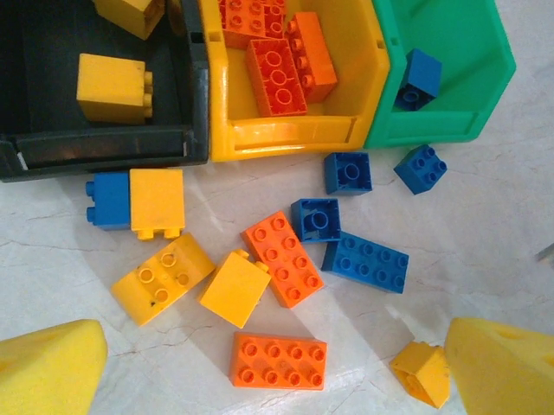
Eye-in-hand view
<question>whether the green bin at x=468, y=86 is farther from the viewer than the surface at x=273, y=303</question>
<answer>yep</answer>
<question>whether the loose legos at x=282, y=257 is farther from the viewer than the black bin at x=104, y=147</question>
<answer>yep</answer>
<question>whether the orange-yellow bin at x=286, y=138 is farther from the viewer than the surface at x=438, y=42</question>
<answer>nope</answer>
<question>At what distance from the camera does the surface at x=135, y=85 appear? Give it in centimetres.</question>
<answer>21.6 centimetres</answer>
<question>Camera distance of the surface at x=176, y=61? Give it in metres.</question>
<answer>0.239 metres</answer>
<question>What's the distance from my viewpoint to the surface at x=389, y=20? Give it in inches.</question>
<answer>9.1 inches</answer>
